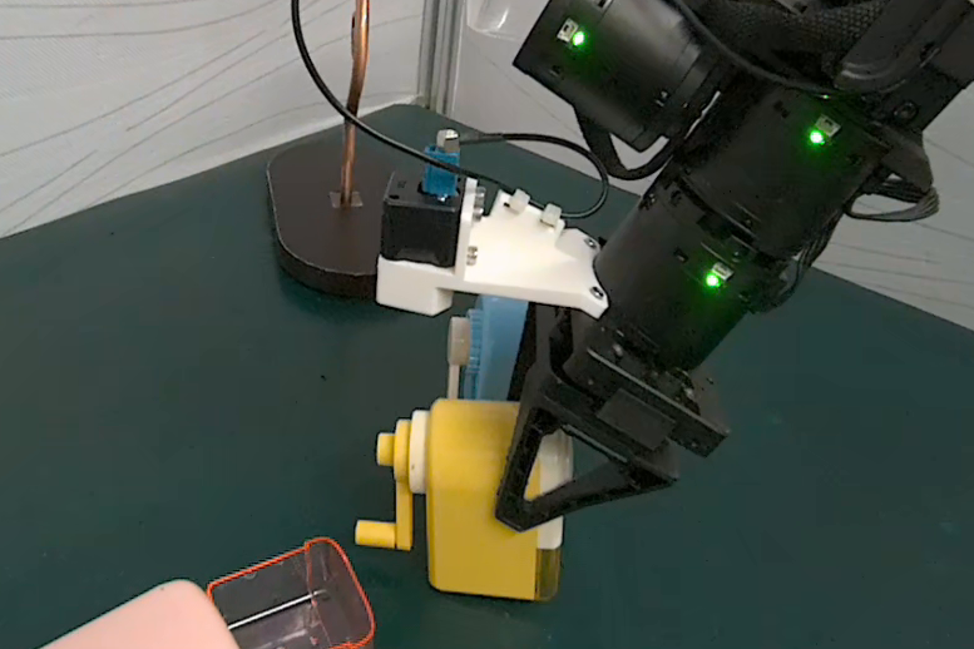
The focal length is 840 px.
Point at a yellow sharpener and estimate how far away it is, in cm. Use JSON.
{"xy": [445, 450], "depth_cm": 35.9}
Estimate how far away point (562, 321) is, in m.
0.320
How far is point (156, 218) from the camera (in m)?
0.670
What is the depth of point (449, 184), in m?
0.315
